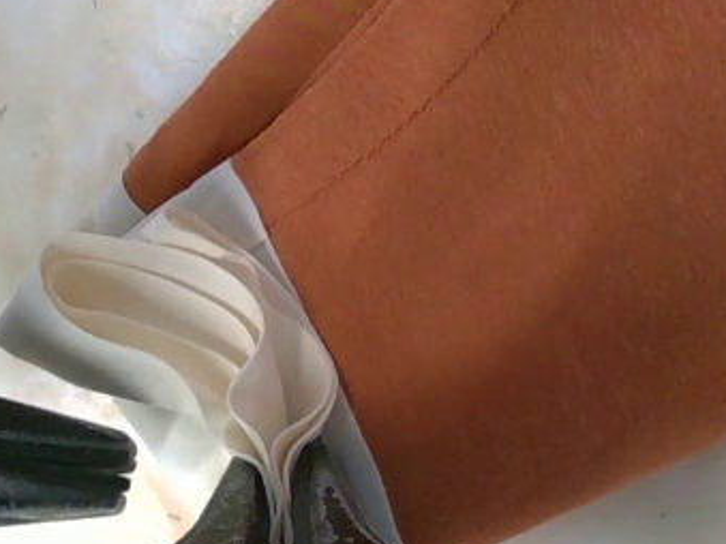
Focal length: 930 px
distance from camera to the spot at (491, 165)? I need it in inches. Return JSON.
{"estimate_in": 4.9}
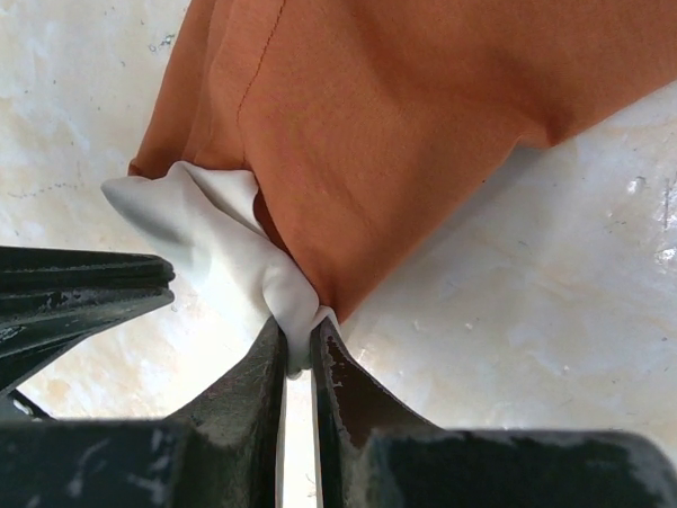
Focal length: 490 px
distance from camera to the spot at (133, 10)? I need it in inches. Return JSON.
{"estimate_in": 5.8}
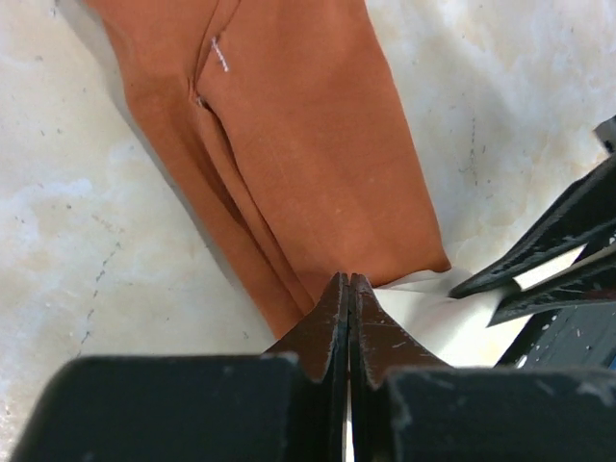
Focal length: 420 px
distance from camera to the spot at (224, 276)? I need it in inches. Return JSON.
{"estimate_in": 6.1}
